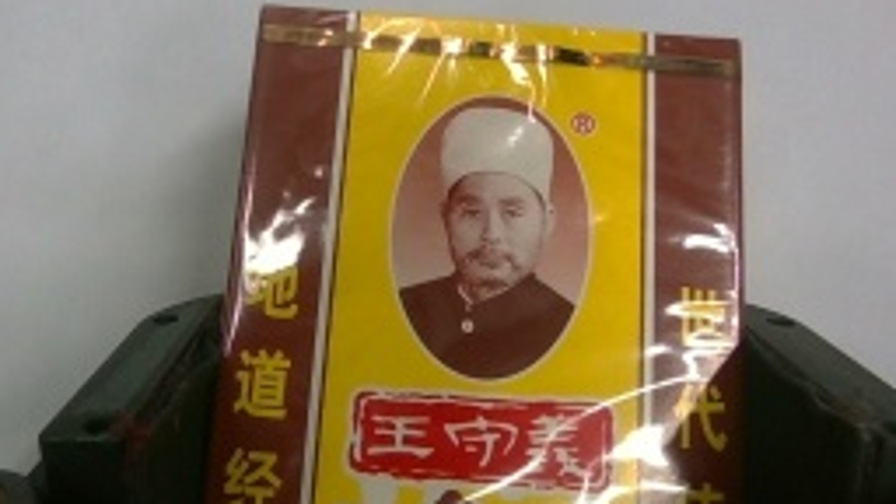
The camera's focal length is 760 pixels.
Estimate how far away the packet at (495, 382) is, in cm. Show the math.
Physical span ~ 5.2 cm
Edges: (221, 375), (739, 390)
Apparent span = sqrt((739 - 221)**2 + (390 - 375)**2) = 518 px
Depth = focal length * physical span / apparent span = 760 * 5.2 / 518 = 7.6 cm
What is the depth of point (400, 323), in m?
0.08
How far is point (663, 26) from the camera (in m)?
0.12
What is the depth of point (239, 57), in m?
0.12
